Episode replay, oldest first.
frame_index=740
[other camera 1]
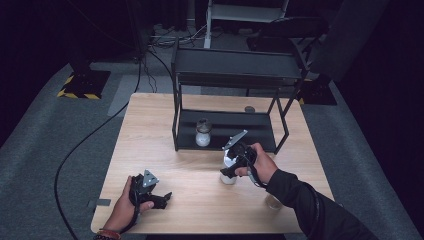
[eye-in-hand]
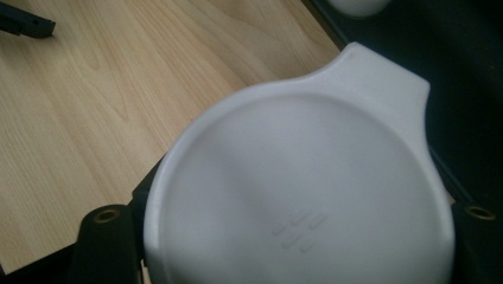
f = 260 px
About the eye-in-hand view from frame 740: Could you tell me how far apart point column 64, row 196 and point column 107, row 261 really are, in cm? 15.1 centimeters or so.
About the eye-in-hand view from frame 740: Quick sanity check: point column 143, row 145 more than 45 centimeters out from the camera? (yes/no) no
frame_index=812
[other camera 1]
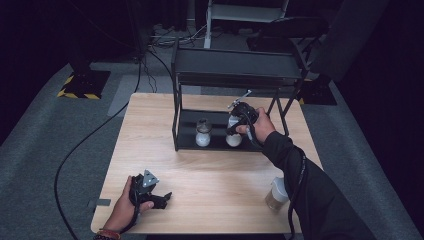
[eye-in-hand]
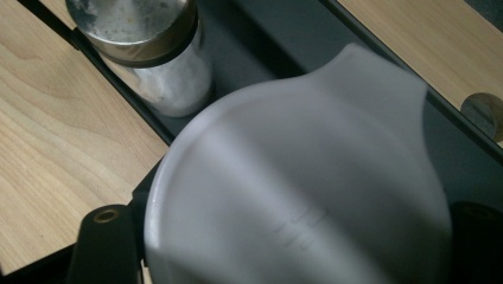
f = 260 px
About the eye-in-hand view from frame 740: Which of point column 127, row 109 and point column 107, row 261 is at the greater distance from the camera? The farther one is point column 127, row 109.
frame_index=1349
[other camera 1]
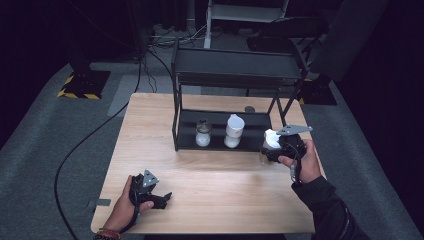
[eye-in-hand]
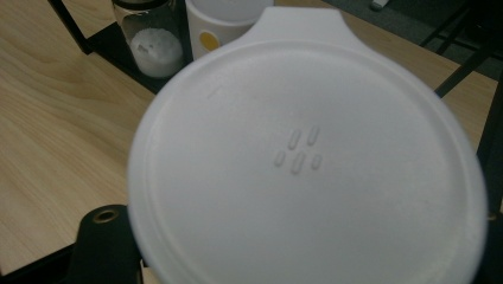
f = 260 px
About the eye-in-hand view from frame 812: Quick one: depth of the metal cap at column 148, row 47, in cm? Depth: 13.8 centimeters.
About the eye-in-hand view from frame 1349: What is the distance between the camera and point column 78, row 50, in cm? The camera is 36.1 centimeters from point column 78, row 50.
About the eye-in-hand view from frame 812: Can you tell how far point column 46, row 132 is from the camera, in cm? Roughly 25.7 centimeters.
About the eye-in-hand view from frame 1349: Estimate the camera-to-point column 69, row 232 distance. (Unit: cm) Its depth is about 24.2 centimeters.
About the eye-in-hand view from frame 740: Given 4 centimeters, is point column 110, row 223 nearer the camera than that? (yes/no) no
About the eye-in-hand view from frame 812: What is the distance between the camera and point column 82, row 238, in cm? 6.2 centimeters, roughly.
